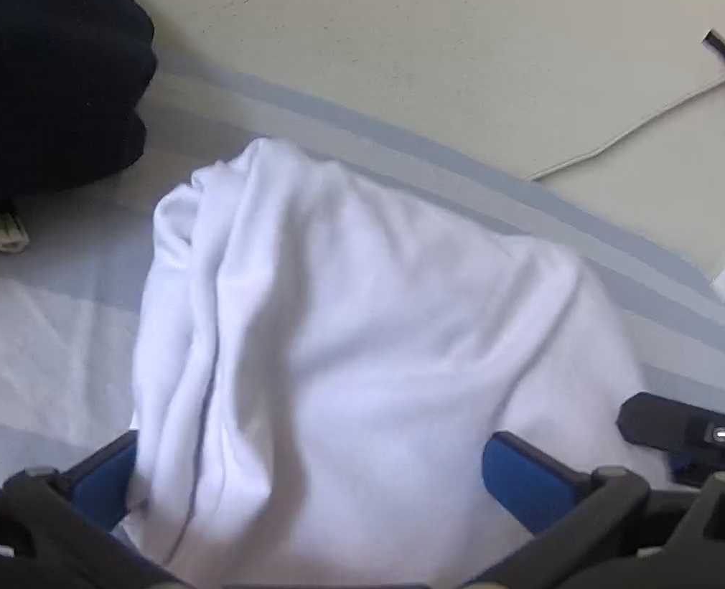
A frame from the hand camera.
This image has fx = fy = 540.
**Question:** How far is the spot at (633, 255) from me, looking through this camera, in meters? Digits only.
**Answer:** 0.502

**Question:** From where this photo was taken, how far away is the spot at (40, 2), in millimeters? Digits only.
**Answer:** 155

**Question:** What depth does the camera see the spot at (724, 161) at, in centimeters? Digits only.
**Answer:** 53.1

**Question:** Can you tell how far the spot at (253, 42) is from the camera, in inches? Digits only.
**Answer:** 15.5

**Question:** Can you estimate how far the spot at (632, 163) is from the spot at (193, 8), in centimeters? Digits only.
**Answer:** 46.2

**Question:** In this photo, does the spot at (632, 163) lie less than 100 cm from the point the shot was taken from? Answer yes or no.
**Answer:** Yes

